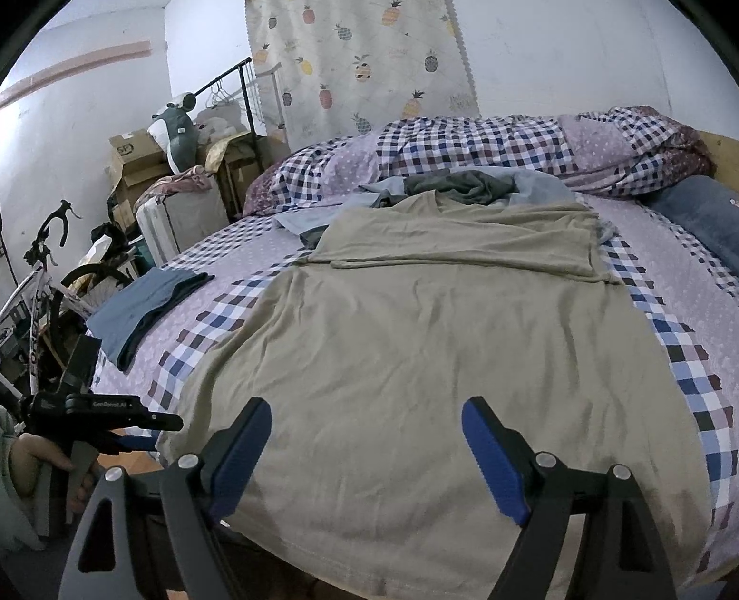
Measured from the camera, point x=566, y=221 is 429 millimetres away.
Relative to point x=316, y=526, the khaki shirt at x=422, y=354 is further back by 95 millimetres.
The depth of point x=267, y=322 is 343 millimetres.
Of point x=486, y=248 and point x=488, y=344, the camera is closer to point x=488, y=344.
